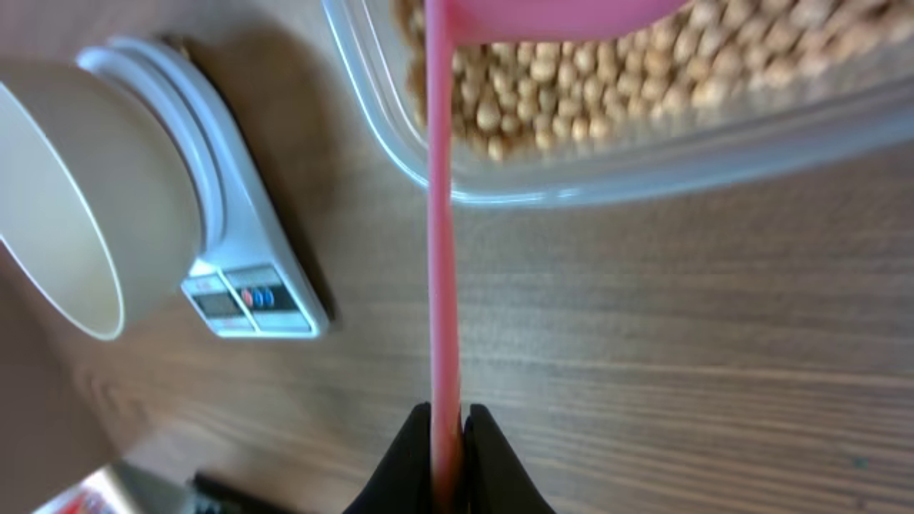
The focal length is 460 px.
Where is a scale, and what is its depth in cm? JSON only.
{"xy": [246, 286], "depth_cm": 33.1}
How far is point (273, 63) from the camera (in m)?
0.253
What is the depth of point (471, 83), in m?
0.143
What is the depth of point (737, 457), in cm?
20.6
